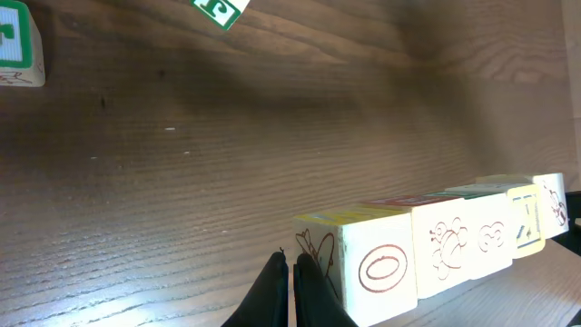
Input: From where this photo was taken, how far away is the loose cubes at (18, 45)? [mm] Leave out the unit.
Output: 123
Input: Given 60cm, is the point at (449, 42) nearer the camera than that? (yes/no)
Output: yes
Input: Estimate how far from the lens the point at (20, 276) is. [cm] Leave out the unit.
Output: 14.2
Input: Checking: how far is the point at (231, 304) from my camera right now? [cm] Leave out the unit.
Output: 20.0
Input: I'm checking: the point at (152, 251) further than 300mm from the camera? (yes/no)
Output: no
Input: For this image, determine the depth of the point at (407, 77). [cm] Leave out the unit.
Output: 32.0
